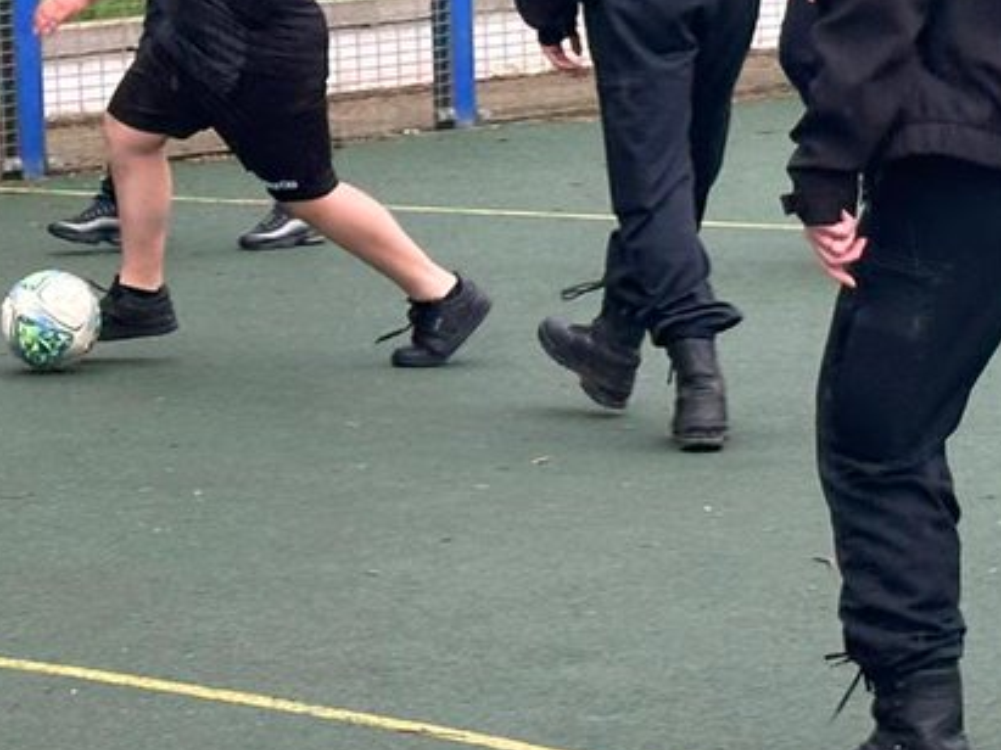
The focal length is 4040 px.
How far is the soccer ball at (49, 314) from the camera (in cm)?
1067.2
